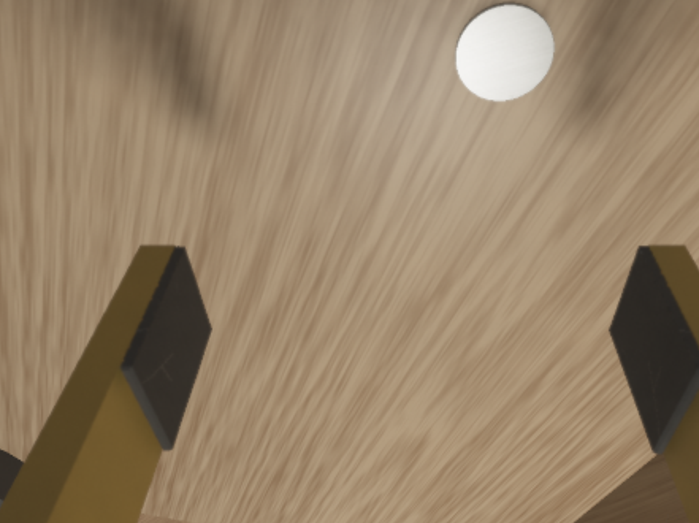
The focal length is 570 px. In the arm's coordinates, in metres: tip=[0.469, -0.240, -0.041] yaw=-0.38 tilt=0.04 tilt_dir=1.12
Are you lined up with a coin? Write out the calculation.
Coin: at (504, 51)
Going straight down, the gripper lands at: (406, 153)
Gap right in the image: about 0.022 m
Gap up in the image: about 0.028 m
Image right, in the arm's axes = (cos(yaw), sin(yaw)) = (cos(-0.38), sin(-0.38)) = (0.929, -0.371)
Image up, in the arm's axes = (-sin(yaw), cos(yaw)) = (0.371, 0.929)
Move = gap right * image right + gap up * image up = 0.022 * (0.929, -0.371) + 0.028 * (0.371, 0.929) = (0.031, 0.018) m
Goal = tip + move = (0.469, -0.240) + (0.031, 0.018) = (0.500, -0.222) m
Length of the move = sqrt(0.031^2 + 0.018^2) = 0.036 m
Lined up (within 0.02 m)? 0.036 >= 0.02, so no
